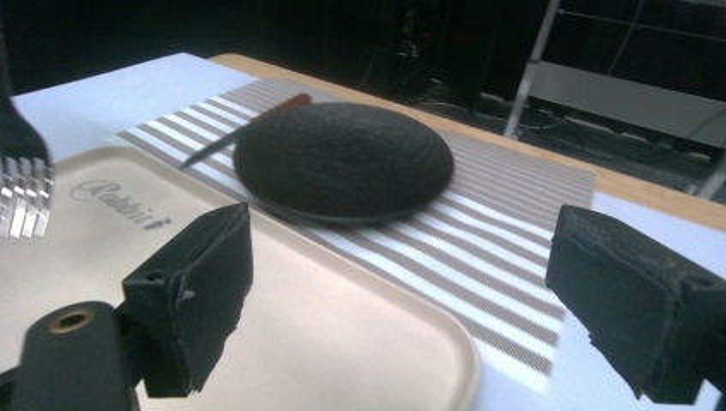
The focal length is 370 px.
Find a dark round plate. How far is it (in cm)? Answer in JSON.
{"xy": [341, 161], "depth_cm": 37.0}
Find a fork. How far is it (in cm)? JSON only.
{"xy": [26, 172], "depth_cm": 20.5}
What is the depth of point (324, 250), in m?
0.266
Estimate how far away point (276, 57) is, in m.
1.613
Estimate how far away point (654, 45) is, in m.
1.489
